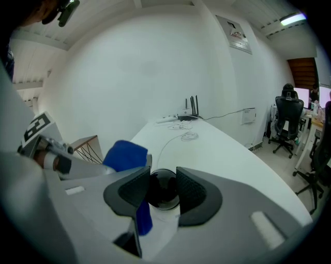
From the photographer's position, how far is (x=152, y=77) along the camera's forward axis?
817mm

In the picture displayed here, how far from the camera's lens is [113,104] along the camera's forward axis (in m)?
0.908

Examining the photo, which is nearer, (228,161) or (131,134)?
(228,161)

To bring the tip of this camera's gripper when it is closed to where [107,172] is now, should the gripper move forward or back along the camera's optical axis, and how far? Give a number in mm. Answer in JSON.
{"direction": "back", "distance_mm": 33}

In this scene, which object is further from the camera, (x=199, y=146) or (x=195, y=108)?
(x=195, y=108)

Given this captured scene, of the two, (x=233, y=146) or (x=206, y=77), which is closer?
(x=233, y=146)

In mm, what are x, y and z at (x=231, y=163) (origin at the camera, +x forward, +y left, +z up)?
(199, -220, -113)

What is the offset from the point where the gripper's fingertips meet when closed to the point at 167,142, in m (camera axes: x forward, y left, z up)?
(0.325, -0.020, -0.017)

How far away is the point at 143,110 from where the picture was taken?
37.28 inches

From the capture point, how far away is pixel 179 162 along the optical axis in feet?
0.893

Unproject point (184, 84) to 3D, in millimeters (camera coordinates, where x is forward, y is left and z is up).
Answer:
(850, -232, 538)

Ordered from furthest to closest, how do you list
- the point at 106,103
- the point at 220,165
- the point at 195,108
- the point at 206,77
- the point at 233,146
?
the point at 106,103, the point at 206,77, the point at 195,108, the point at 233,146, the point at 220,165

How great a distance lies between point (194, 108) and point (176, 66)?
0.565 m

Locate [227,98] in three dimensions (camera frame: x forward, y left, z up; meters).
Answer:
(0.803, -0.792, 0.400)

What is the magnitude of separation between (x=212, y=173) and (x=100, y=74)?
1483 mm

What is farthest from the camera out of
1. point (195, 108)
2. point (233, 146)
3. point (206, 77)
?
point (206, 77)

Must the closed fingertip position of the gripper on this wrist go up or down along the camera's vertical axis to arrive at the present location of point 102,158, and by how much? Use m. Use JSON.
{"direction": "down", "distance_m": 0.464}

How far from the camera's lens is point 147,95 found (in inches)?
34.92

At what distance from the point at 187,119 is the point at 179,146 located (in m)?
0.422

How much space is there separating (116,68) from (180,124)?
1050 mm

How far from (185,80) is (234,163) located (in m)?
0.948

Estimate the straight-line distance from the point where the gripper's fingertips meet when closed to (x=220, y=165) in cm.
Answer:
22.2

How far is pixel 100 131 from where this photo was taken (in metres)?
1.030

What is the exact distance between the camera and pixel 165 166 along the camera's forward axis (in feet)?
0.863

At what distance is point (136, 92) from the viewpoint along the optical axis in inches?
34.30

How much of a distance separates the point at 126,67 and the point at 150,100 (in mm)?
530

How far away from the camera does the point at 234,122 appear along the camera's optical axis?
2.589 feet
